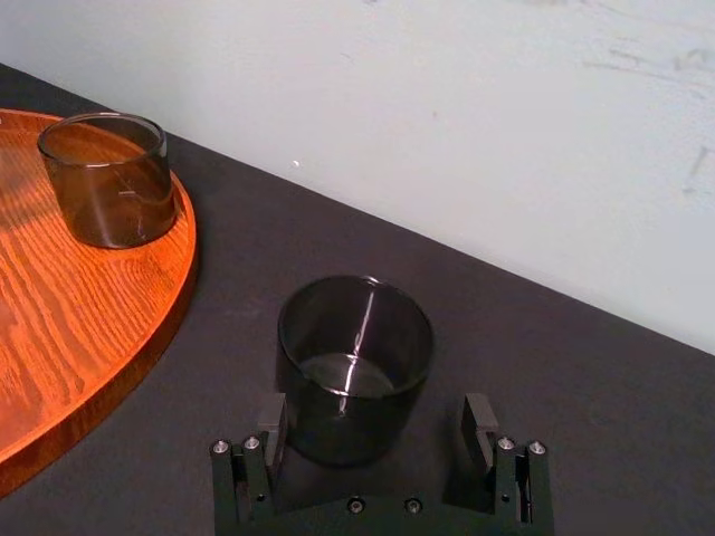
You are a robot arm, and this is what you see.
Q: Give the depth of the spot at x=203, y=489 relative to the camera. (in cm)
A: About 18.2 centimeters.
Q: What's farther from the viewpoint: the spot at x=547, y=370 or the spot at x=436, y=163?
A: The spot at x=436, y=163.
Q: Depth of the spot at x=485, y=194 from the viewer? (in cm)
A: About 31.2 centimeters.
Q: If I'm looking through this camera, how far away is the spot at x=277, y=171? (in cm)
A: About 38.1 centimeters.
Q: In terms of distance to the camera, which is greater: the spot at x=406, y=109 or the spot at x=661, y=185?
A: The spot at x=406, y=109.
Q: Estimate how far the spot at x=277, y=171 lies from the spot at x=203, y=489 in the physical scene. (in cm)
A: About 26.8 centimeters.
